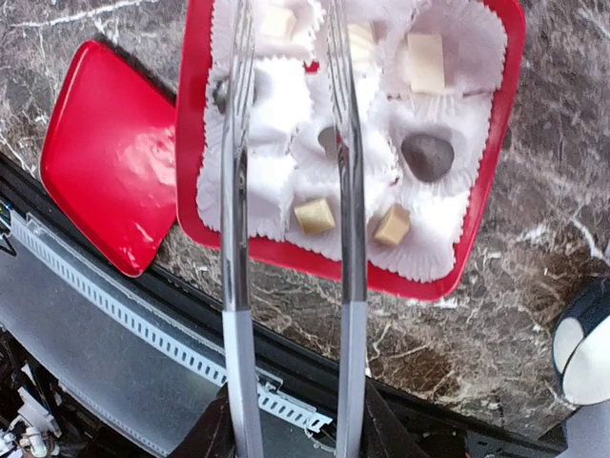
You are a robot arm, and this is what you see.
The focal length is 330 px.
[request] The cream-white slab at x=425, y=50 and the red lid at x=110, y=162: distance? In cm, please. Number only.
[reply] 28.4
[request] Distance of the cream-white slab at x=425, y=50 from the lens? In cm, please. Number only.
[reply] 16.6
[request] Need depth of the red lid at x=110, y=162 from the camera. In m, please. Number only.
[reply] 0.277
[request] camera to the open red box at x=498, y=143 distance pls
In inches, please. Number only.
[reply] 5.6
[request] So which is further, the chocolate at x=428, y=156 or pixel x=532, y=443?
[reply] pixel x=532, y=443
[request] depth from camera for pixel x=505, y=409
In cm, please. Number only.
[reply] 26.9
